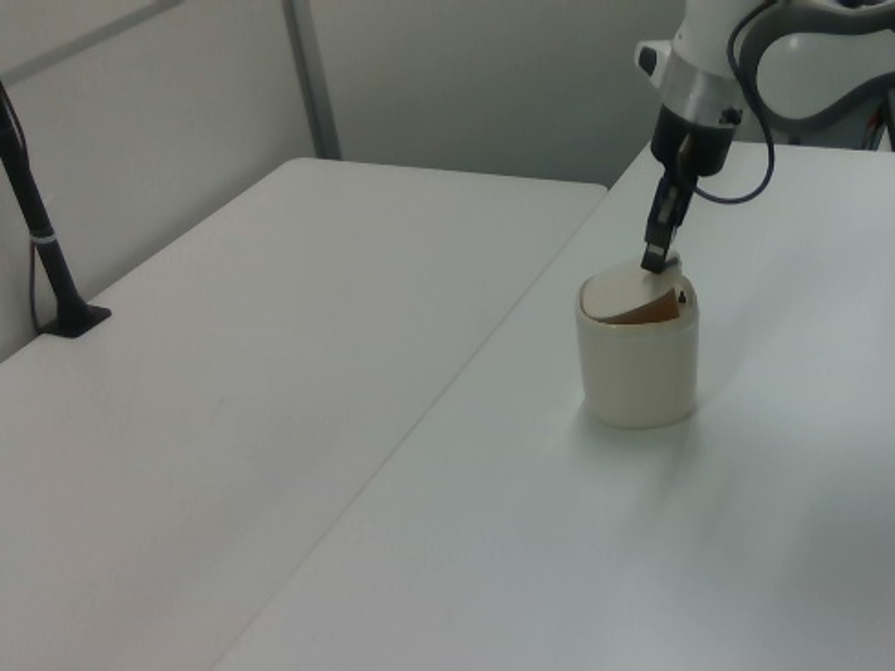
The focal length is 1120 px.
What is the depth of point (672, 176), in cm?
106.6
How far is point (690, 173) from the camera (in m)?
1.06
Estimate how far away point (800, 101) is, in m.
0.88
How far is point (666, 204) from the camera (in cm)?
107.4
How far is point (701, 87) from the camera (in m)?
1.00
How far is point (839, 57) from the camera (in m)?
0.86
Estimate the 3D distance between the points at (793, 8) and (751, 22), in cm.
7.2
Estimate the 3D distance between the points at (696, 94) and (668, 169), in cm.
8.2
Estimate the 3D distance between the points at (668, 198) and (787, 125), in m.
0.19
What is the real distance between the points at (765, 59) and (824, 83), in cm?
5.0
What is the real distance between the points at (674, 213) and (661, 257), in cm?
6.6
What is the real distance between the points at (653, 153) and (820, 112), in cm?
21.9
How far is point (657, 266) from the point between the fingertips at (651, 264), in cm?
1.5
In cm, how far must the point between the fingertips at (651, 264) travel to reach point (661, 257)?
2.0
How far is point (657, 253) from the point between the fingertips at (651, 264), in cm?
2.8
